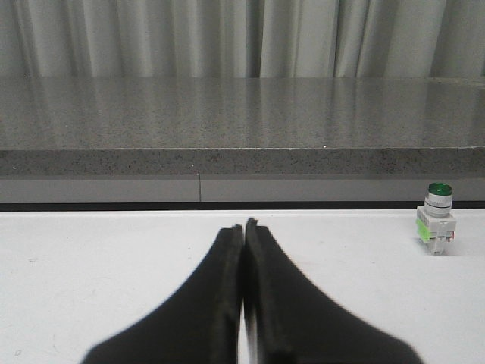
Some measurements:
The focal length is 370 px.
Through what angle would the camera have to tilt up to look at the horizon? Roughly 25 deg.
